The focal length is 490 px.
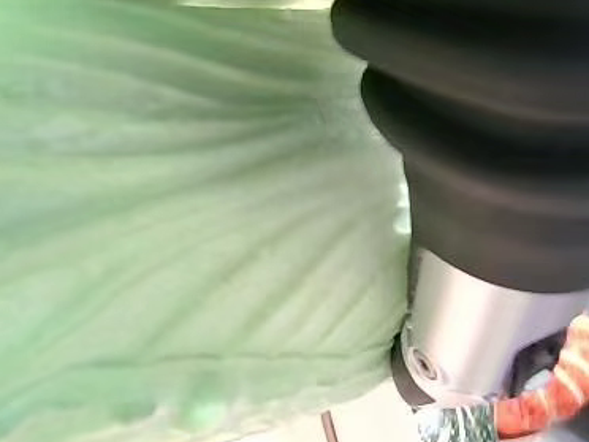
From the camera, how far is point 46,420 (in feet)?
0.259

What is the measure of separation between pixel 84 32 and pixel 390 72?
2.44 inches

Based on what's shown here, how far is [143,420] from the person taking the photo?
89 millimetres

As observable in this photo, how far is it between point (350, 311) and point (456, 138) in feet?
0.171

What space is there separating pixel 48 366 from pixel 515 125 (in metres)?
0.079

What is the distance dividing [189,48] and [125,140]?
0.025 m

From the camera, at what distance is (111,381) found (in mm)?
86

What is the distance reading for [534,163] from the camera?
0.065 metres

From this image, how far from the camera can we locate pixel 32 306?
8.1 centimetres

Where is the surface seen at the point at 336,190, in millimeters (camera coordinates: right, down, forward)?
(10, -7, 120)

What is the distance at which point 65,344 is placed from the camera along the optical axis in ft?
0.270

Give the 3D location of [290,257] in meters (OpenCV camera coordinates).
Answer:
(-0.001, 0.008, 0.111)

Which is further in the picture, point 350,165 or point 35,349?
point 350,165

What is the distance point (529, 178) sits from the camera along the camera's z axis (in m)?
0.065

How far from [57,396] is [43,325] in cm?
1.2

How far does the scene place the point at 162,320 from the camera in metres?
0.094

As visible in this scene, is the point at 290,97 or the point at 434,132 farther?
the point at 290,97

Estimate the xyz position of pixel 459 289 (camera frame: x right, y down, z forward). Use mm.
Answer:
(30, 12, 97)

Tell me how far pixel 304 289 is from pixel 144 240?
0.117 ft

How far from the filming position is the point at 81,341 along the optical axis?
84mm
